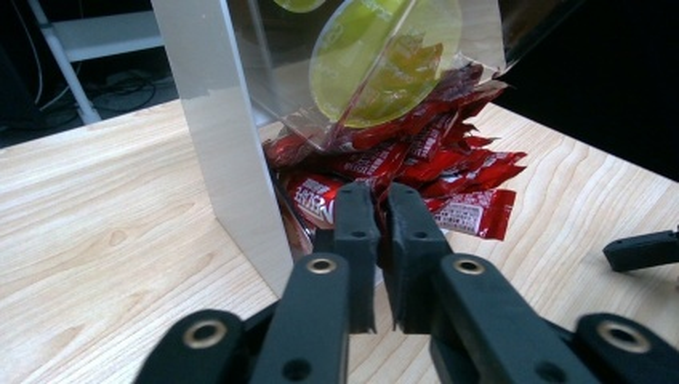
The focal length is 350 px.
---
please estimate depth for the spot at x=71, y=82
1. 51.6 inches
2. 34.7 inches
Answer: 1
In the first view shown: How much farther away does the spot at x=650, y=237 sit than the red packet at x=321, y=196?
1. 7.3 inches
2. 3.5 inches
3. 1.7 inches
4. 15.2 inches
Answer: 2
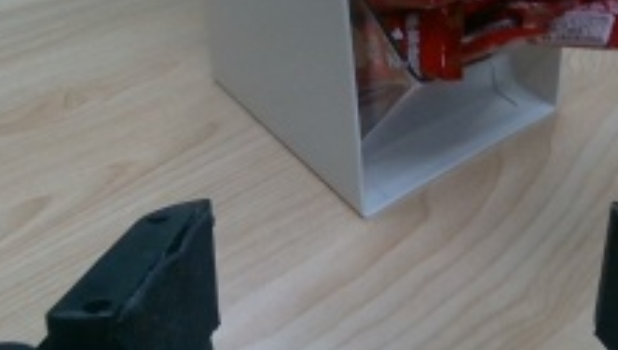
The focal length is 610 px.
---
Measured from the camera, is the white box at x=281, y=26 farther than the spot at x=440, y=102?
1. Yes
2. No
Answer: 2
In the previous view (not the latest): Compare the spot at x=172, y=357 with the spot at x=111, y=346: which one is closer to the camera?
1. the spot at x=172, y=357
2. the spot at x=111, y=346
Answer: 1
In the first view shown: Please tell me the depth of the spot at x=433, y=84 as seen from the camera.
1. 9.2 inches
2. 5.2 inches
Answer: 2
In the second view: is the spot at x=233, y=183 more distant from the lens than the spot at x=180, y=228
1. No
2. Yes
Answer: 2
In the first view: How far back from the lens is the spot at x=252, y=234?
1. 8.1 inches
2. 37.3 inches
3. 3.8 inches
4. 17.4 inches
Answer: 1
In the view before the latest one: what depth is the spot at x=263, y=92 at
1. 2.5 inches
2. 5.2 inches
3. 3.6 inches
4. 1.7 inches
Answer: 2
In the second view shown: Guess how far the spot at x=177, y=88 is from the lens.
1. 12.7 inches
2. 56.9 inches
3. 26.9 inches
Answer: 1
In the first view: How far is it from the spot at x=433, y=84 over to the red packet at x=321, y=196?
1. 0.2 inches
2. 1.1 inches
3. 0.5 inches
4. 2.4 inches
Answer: 4
